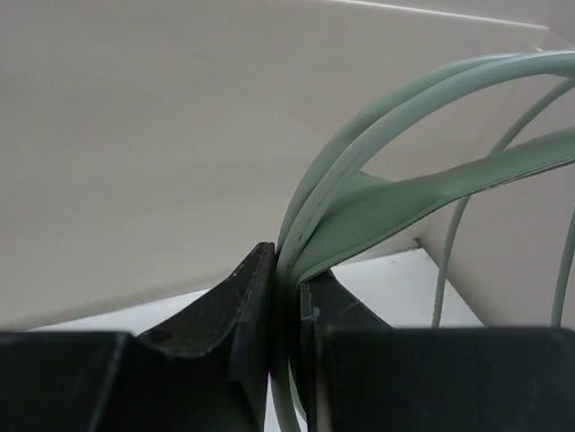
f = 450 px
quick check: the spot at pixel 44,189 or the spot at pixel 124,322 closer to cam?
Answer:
the spot at pixel 44,189
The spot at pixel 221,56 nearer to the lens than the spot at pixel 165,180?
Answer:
yes
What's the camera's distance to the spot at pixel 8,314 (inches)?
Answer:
roughly 27.4in
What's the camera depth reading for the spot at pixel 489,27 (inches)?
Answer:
roughly 27.6in
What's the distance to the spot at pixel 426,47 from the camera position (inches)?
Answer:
roughly 26.5in
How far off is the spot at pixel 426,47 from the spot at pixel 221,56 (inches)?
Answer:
roughly 13.0in
